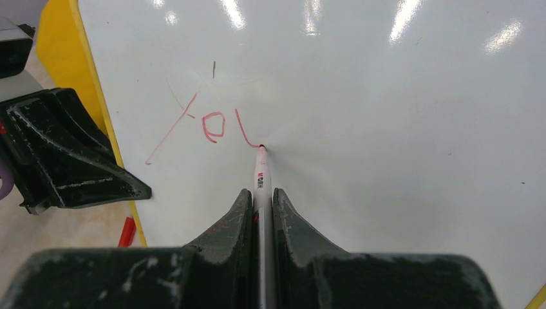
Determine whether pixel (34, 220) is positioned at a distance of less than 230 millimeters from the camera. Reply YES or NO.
NO
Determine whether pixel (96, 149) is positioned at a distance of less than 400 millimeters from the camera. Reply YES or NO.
YES
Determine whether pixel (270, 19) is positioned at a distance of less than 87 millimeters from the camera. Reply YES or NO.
NO
